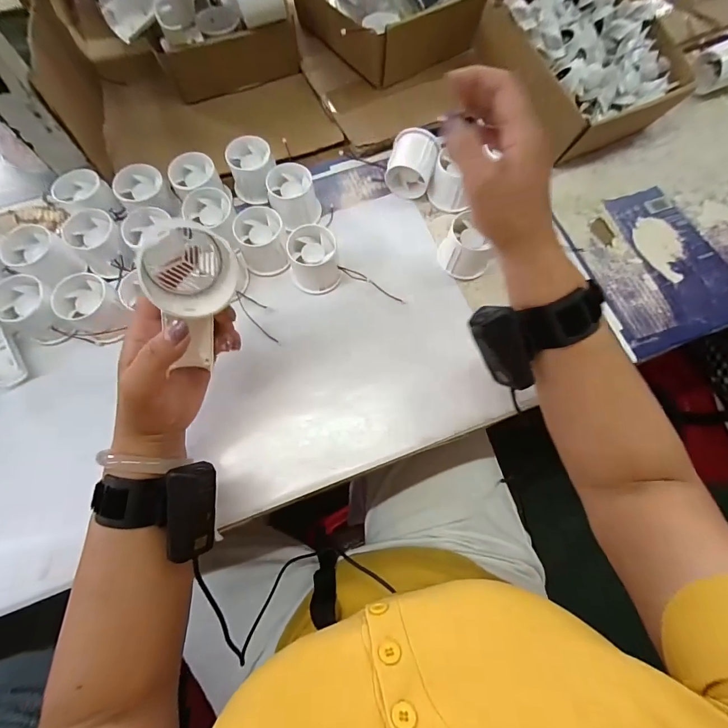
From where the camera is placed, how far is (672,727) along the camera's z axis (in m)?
0.153

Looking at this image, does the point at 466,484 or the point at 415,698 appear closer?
the point at 415,698

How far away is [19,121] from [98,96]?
0.226 m

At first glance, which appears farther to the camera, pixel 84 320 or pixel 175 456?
pixel 84 320

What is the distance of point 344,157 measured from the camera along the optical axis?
1.541 feet

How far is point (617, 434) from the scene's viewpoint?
0.962 ft

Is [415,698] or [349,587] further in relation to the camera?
[349,587]

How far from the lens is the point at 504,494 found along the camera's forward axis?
49.4 cm

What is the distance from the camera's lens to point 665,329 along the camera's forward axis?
401mm

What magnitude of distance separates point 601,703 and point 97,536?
0.332 m

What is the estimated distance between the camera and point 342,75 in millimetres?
525

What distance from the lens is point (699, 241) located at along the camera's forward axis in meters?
0.436

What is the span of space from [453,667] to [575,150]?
0.544 m

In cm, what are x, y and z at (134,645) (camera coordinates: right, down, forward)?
(-16.8, 20.7, 27.2)

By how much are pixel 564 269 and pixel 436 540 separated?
336 mm

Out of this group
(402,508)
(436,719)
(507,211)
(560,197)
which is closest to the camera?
(436,719)

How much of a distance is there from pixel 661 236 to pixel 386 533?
512 mm

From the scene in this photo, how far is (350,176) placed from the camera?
18.33 inches

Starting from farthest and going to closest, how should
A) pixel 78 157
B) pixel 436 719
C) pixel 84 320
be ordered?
pixel 78 157 > pixel 84 320 > pixel 436 719

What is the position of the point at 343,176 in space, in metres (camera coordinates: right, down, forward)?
(-0.026, -0.236, 0.466)

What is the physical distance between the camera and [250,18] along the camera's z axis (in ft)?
1.493

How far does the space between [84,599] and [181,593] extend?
0.067 meters

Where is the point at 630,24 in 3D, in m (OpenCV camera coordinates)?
(0.327, -0.416, 0.455)
